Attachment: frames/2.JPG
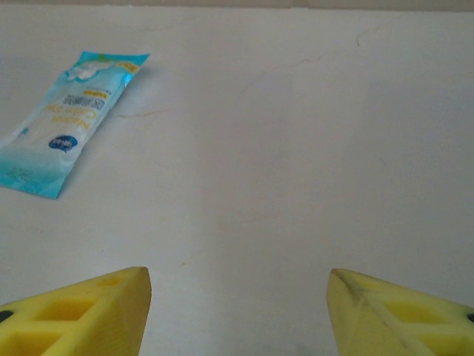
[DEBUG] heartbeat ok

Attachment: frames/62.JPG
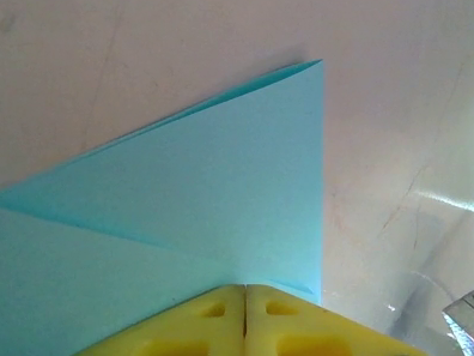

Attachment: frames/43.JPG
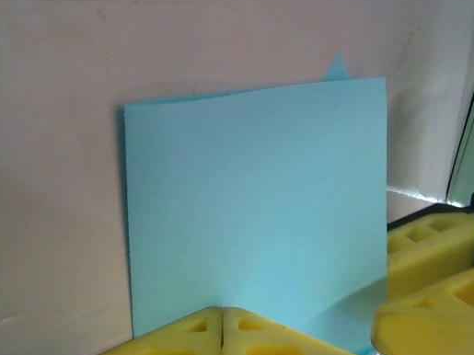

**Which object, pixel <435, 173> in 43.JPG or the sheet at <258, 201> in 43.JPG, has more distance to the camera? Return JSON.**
{"estimate": "pixel <435, 173> in 43.JPG"}

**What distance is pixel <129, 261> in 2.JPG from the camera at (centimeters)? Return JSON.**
{"estimate_cm": 18.5}

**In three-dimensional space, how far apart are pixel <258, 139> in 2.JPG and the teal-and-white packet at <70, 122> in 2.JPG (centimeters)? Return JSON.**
{"estimate_cm": 17.1}

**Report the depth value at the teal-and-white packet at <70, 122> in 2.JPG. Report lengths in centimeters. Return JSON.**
{"estimate_cm": 26.2}

